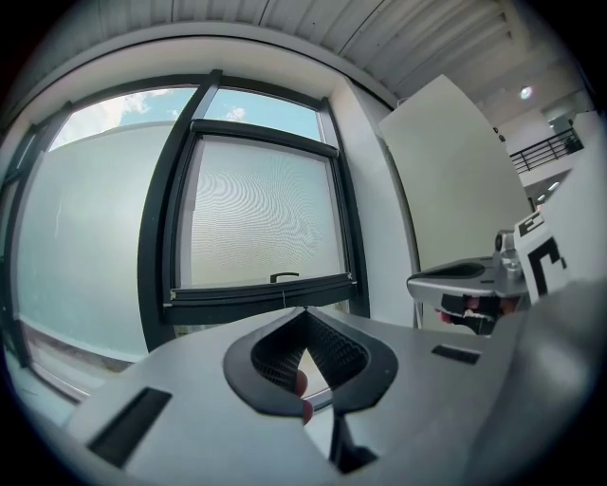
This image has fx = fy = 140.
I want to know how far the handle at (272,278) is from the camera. 58.6 cm
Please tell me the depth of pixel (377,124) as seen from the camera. 63.6 cm
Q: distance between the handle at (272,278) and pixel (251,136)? 69.7 cm
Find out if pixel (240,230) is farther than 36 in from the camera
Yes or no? no
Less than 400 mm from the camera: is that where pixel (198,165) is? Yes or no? no
